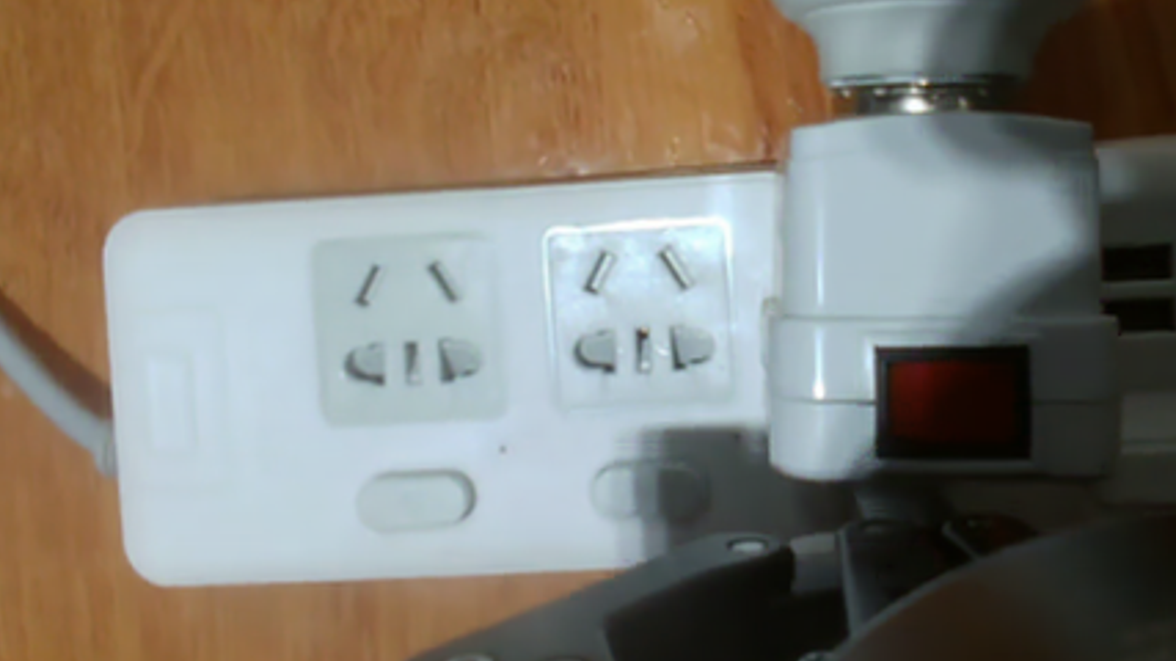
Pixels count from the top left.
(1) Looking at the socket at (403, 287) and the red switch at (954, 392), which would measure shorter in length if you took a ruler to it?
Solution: red switch
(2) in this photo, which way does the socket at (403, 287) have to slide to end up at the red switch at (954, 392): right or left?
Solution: right
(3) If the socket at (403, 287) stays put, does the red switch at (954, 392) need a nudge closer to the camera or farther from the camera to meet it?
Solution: farther
